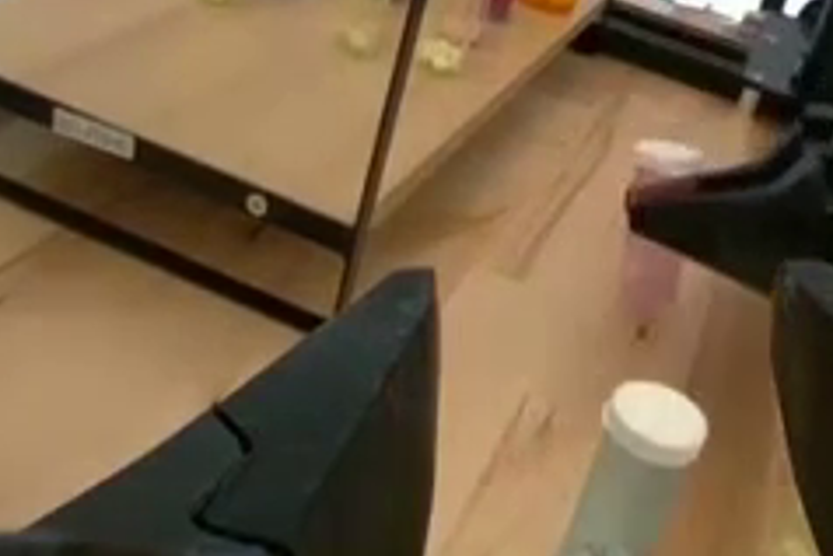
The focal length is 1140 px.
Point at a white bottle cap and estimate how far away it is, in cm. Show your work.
Location: (656, 424)
Edges: (609, 400), (702, 447)
Size in the image = √((702 - 609)² + (447 - 400)²) = 104 px
Real size ≈ 2.7 cm
Distance from the camera = focal length × real size / size in the image = 1140 × 2.7 / 104 = 29.6 cm
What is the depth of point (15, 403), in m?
0.330
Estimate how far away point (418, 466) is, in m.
0.090
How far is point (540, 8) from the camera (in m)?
0.666
